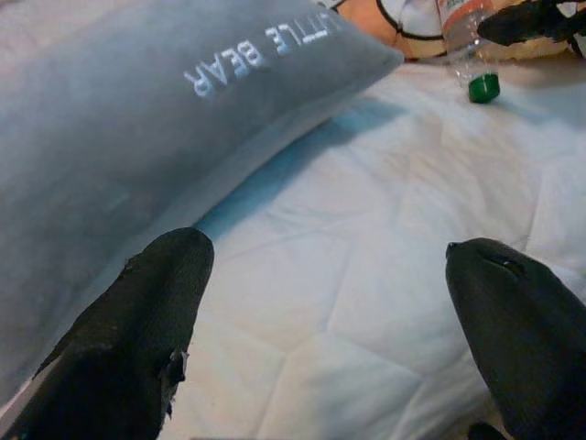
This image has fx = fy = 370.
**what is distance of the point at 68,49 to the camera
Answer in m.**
0.283 m from the camera.

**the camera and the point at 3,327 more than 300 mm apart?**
No

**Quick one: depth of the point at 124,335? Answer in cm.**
That's 5.9 cm.

